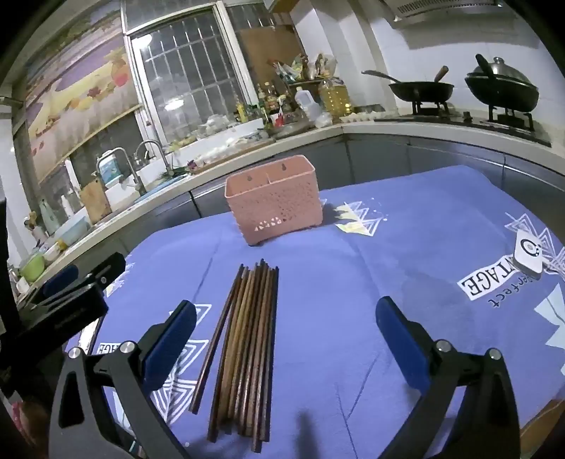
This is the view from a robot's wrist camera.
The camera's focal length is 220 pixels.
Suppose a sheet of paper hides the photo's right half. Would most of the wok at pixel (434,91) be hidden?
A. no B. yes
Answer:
B
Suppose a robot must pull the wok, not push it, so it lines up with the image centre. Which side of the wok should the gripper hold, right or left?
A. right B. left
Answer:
B
